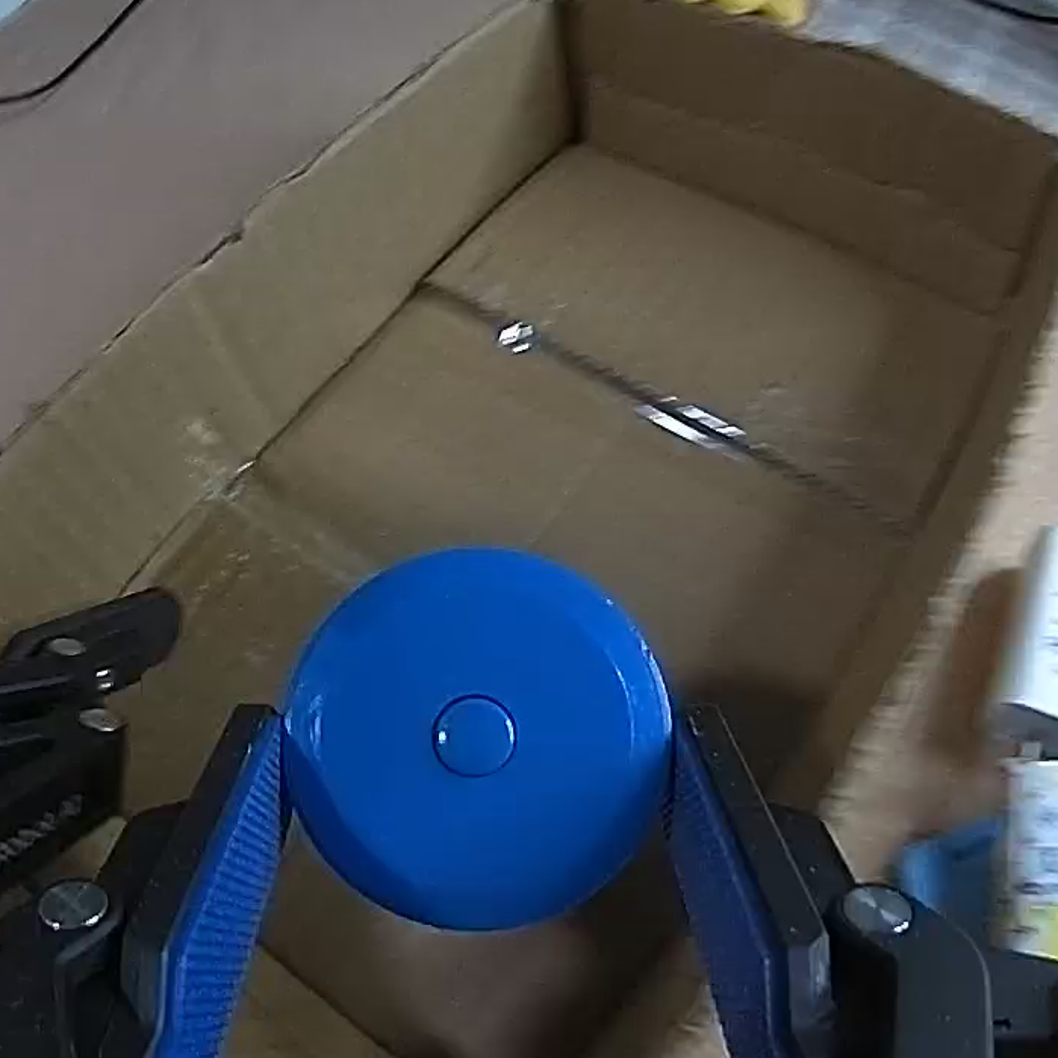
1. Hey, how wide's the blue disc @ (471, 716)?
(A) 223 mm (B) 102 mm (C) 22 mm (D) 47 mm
(D)
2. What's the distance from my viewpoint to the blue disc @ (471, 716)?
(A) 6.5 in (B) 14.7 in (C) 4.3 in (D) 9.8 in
(C)
